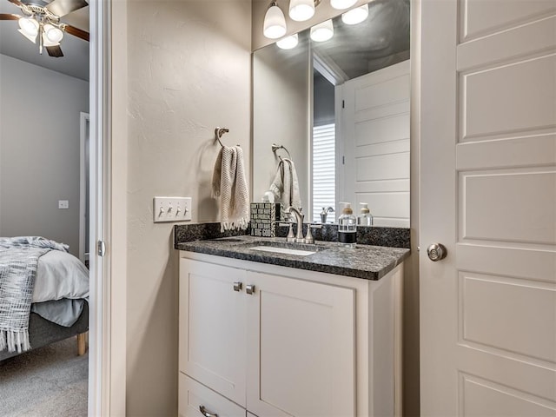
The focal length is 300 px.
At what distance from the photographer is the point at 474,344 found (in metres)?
1.08

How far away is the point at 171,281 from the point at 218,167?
0.61 metres

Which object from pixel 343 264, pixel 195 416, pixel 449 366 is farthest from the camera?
pixel 195 416

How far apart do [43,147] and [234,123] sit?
323 cm

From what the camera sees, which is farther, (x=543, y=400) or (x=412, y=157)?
(x=412, y=157)

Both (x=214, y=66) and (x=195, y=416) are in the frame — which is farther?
(x=214, y=66)

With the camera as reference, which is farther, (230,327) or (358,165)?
(358,165)

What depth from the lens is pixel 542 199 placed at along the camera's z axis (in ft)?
3.17

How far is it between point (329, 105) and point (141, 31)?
953mm

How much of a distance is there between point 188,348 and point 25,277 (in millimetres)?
1193

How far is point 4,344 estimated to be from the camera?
172 centimetres

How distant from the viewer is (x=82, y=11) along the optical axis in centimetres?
248

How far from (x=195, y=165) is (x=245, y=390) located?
1033 millimetres

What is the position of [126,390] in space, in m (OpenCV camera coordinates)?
(-0.65, 0.78, 1.29)

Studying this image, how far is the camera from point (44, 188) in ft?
12.0

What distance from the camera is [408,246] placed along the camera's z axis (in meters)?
1.30

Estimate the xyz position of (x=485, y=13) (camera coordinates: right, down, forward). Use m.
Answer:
(0.72, -0.68, 1.05)

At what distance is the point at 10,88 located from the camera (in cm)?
341

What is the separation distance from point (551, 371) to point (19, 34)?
448cm

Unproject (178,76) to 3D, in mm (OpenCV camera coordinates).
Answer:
(-478, -637, 1454)

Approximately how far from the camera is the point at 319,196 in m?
1.65

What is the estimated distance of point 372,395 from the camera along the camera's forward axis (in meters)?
0.92

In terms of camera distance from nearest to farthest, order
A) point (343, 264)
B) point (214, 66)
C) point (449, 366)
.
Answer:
point (343, 264)
point (449, 366)
point (214, 66)
